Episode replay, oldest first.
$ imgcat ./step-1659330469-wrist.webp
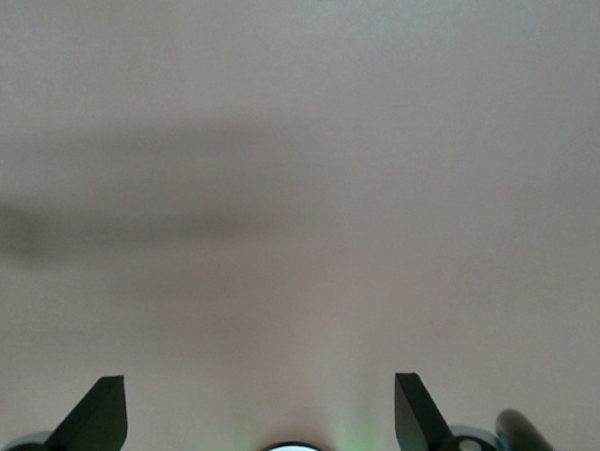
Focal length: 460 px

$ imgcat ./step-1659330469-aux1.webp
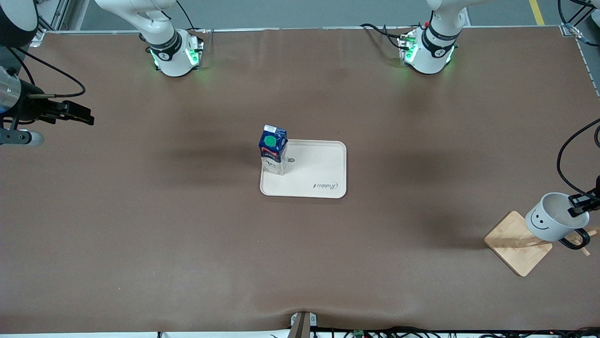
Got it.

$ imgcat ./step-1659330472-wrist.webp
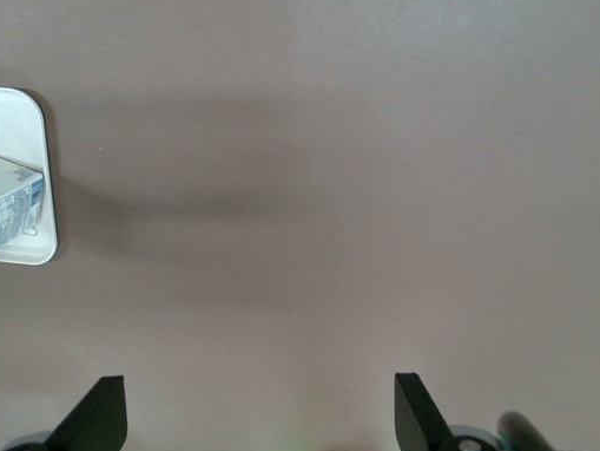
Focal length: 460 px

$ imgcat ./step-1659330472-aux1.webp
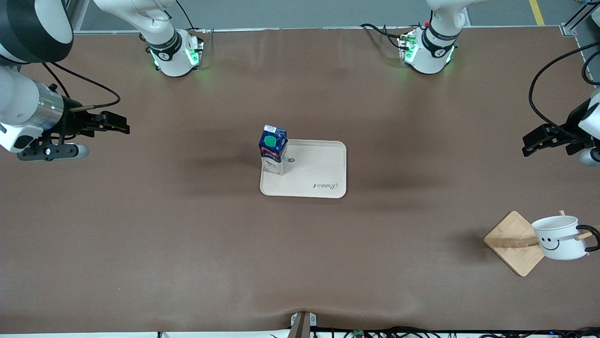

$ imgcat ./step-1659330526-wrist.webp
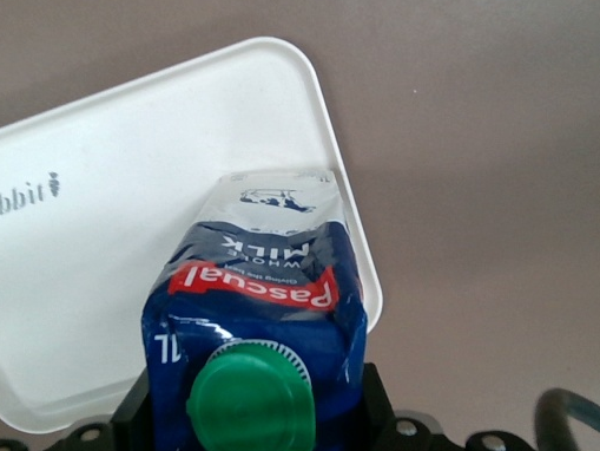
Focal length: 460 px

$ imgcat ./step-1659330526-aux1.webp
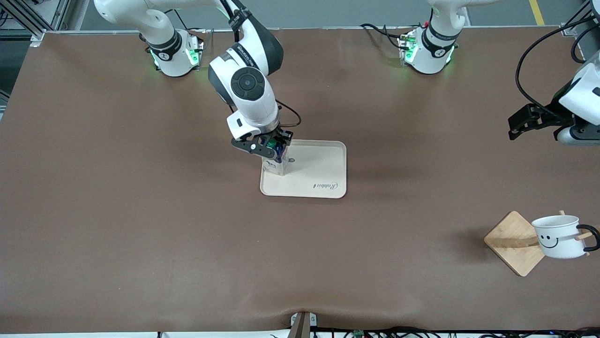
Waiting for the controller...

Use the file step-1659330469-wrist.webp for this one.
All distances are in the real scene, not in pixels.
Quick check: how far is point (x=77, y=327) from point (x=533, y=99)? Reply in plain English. I'd say 63.5 cm.
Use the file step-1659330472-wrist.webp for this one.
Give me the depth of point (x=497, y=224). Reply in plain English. Close to 52.2 cm.
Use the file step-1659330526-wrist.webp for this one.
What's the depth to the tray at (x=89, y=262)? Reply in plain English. 32.2 cm from the camera.
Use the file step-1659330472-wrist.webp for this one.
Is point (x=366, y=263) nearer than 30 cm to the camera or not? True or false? False.
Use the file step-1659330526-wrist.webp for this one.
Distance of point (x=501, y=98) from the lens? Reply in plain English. 30.2 cm.
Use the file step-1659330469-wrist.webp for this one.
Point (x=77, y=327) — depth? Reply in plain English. It's about 60.6 cm away.
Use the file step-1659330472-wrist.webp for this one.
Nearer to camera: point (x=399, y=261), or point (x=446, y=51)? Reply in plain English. Point (x=446, y=51) is closest.
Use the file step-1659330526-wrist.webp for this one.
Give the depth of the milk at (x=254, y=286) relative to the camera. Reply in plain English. It's roughly 14.8 cm from the lens.
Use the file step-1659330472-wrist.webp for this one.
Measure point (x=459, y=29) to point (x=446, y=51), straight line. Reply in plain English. About 2.4 cm apart.
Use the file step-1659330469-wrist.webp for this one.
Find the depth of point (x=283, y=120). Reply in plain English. It's roughly 51.7 cm from the lens.
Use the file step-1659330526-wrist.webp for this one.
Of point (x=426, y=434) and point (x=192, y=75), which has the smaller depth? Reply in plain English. The closer one is point (x=426, y=434).
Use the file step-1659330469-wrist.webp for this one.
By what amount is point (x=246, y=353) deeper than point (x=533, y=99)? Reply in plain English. Roughly 11.1 cm farther from the camera.
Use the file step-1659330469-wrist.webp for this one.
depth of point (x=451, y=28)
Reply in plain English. It's roughly 48.6 cm from the lens.
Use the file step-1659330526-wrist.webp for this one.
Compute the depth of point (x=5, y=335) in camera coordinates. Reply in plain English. Maybe 33.6 cm.
